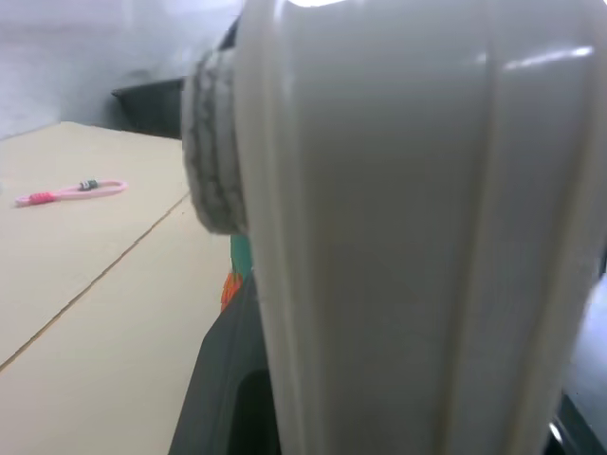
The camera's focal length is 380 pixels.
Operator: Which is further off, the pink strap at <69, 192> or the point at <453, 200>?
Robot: the pink strap at <69, 192>
